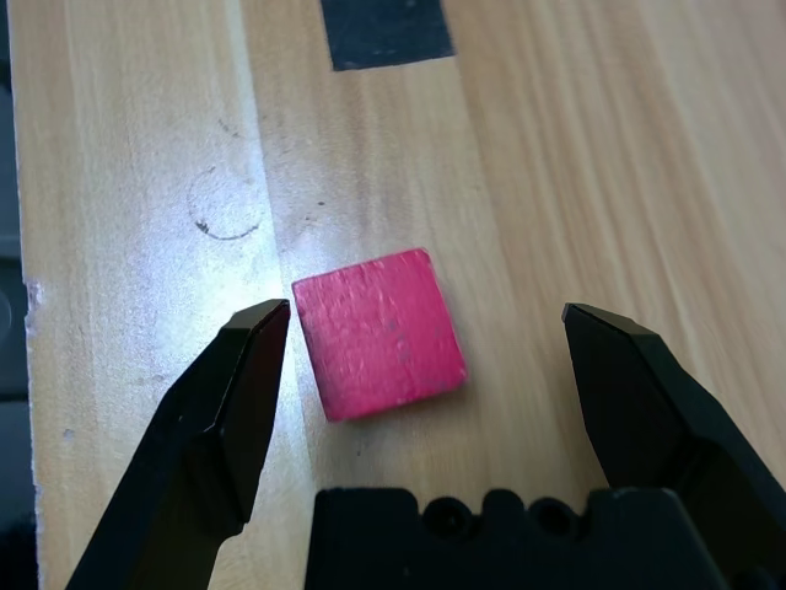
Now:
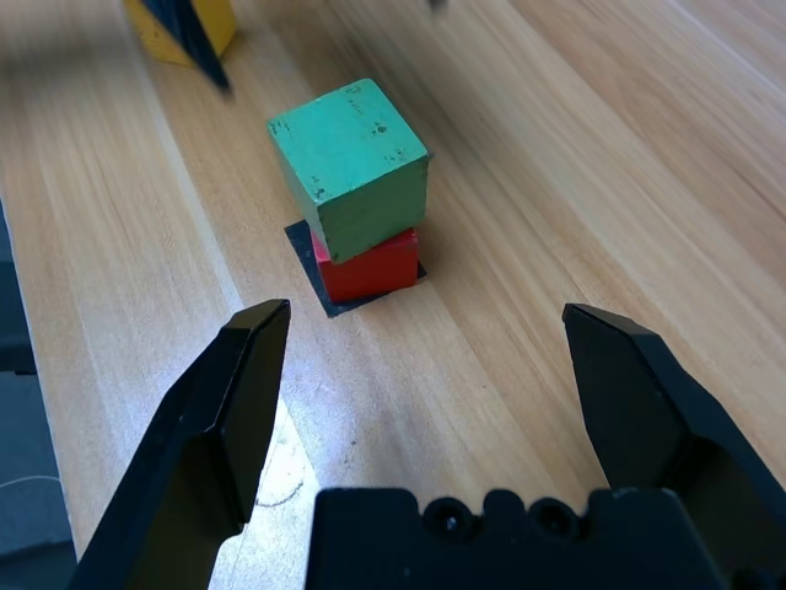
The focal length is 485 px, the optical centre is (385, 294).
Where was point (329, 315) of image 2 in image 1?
[334, 65]
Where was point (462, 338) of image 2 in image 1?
[470, 130]
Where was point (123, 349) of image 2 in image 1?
[105, 39]
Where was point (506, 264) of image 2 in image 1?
[548, 67]
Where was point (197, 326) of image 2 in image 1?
[189, 36]
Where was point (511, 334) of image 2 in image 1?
[525, 142]
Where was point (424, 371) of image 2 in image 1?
[417, 152]
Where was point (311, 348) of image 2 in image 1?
[304, 94]
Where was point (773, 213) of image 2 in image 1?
out of view
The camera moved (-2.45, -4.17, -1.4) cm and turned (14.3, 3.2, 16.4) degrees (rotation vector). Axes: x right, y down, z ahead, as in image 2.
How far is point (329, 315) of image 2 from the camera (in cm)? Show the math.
Match in image 1: (334, 65)
Lens distortion: small
Without the rotation = (334, 65) rotated by (-14.3, -3.2, -16.4) degrees = (269, 222)
Parallax in y = 222 − 315 = -93 px
Pixels from centre = 222 − 294 = -72 px
Depth = (focal length × move down − pixels from centre × move ahead) / parallax = (485 × (-4.17) − (-72) × (-1.4)) / (-93) = (-2022.45 − 100.8) / (-93) = -2123.25 / (-93) = 22.8 cm
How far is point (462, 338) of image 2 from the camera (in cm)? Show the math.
Match in image 1: (470, 130)
Lens distortion: small
Without the rotation = (470, 130) rotated by (-14.3, -3.2, -16.4) degrees = (409, 244)
Parallax in y = 244 − 338 = -94 px
Pixels from centre = 244 − 294 = -50 px
Depth = (focal length × move down − pixels from centre × move ahead) / parallax = (485 × (-4.17) − (-50) × (-1.4)) / (-94) = (-2022.45 − 70) / (-94) = -2092.45 / (-94) = 22.3 cm
